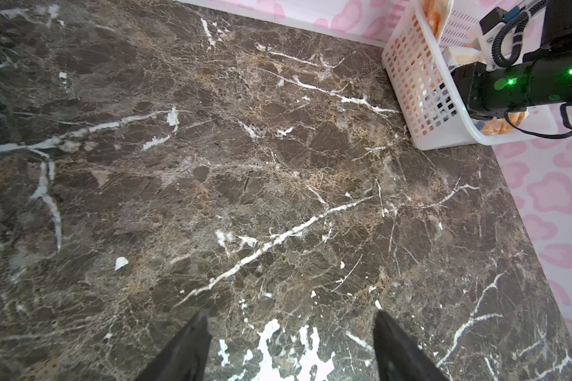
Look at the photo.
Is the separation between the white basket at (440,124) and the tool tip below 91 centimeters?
Yep
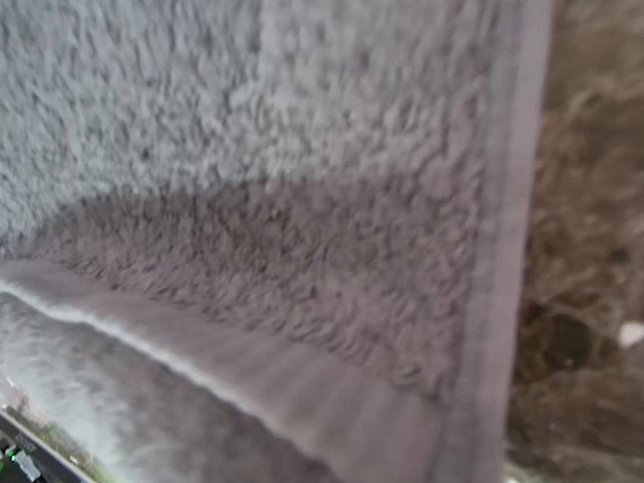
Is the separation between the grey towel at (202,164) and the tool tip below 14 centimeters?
Yep
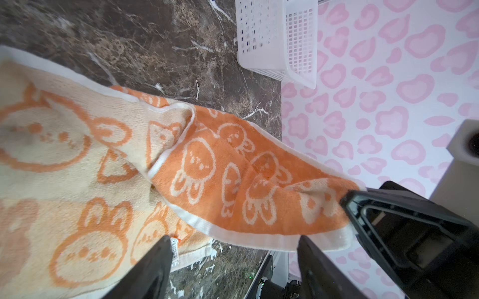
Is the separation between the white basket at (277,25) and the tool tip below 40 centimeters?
Yep
